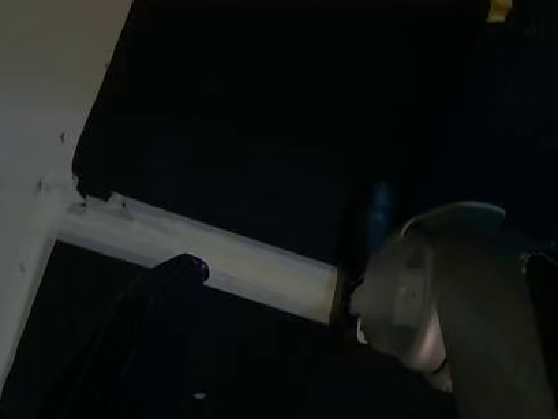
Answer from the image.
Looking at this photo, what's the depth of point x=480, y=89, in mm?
Approx. 644 mm.
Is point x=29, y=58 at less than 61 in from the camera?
Yes.
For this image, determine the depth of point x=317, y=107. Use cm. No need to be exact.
Approx. 64 cm.
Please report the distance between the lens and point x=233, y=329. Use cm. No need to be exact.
Approx. 67 cm.
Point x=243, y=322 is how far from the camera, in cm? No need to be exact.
Approx. 67 cm.
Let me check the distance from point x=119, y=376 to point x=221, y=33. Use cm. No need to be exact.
Approx. 60 cm.
